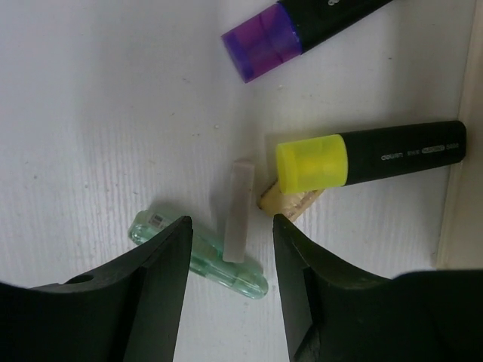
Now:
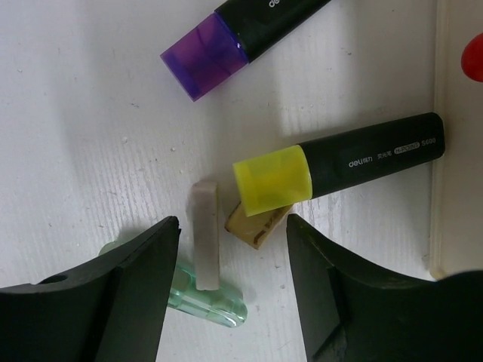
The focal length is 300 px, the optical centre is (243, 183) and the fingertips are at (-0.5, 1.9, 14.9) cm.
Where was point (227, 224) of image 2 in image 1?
[259, 202]
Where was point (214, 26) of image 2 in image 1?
[276, 15]
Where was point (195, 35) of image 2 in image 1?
[258, 21]
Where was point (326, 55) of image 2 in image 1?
[369, 57]
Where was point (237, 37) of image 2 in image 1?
[296, 28]
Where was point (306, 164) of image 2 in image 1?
[345, 152]
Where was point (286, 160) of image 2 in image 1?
[327, 146]
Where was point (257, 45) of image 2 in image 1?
[312, 38]
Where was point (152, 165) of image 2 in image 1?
[194, 139]
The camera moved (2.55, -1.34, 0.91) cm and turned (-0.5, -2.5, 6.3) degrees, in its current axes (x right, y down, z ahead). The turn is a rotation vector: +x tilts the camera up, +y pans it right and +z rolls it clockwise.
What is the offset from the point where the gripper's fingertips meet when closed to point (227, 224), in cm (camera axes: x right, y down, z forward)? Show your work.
In image 1: (259, 202)
Lens distortion: small
Without the rotation = (259, 202) rotated by (0.5, 2.5, -6.3) degrees = (274, 197)
Disparity in x = 274 - 227 = 47 px
Pixels from centre = 274 - 243 = 31 px
Depth = (focal length * move right - pixels from centre * move ahead) / disparity = (300 * 2.55 - 31 * 0.91) / 47 = (765 - 28.21) / 47 = 736.79 / 47 = 15.7 cm
Right of the camera = (x - centre x) * depth / focal length = (227 - 243) * 15.7 / 300 = -0.8 cm
Down from the camera = (y - centre y) * depth / focal length = (224 - 183) * 15.7 / 300 = 2.1 cm
From the fingertips = (right, down, depth) - fingertips = (-0.8, 2.1, 15.7) - (-0.5, 1.9, 14.9) = (-0.3, 0.2, 0.8) cm
Between the fingers? yes
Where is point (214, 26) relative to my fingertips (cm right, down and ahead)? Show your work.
In image 1: (276, 15)
Lens distortion: small
Without the rotation = (276, 15) rotated by (0.5, 2.5, -6.3) degrees = (270, 7)
Disparity in x = 270 - 214 = 56 px
Pixels from centre = 270 - 243 = 27 px
Depth = (focal length * move right - pixels from centre * move ahead) / disparity = (300 * 2.55 - 27 * 0.91) / 56 = (765 - 24.57) / 56 = 740.43 / 56 = 13.2 cm
Right of the camera = (x - centre x) * depth / focal length = (214 - 243) * 13.2 / 300 = -1.3 cm
Down from the camera = (y - centre y) * depth / focal length = (26 - 183) * 13.2 / 300 = -6.9 cm
From the fingertips = (right, down, depth) - fingertips = (-1.3, -6.9, 13.2) - (-0.5, 1.9, 14.9) = (-0.8, -8.8, -1.7) cm
Between the fingers? no
